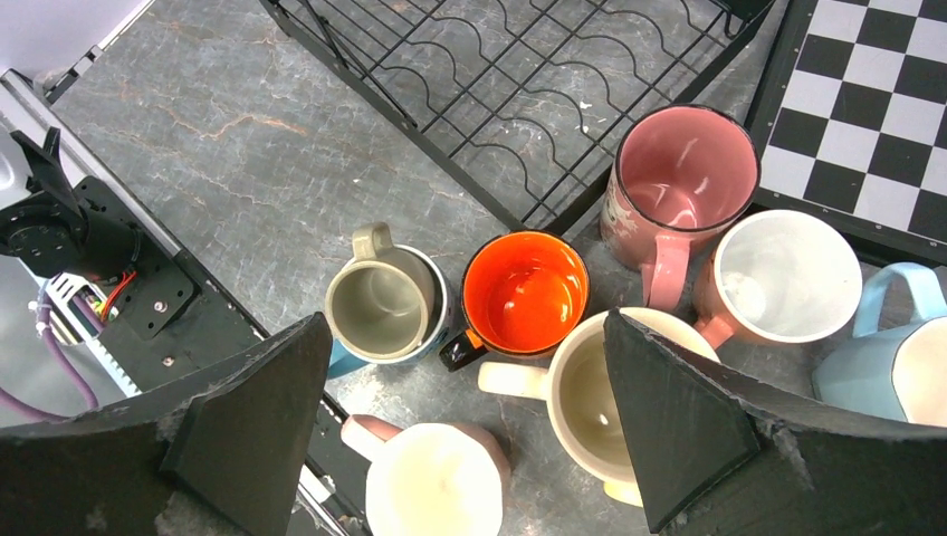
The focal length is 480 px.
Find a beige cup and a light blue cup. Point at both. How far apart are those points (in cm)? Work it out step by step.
Beige cup: pixel (380, 295), depth ≈ 33.6 cm
Light blue cup: pixel (869, 380), depth ≈ 27.6 cm
Offset in the image plane ≈ 29.7 cm
Depth offset = 33.6 - 27.6 = 6.0 cm
Total distance = √(offset in the image plane² + depth offset²) = √(29.7² + 6.0²) = 30.3 cm
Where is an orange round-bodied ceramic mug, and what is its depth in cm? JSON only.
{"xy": [524, 293], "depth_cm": 40.8}
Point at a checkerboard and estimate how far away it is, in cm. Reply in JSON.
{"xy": [850, 122], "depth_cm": 36.9}
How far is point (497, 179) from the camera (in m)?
0.432
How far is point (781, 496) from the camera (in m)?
0.064
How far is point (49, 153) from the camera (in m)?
0.400
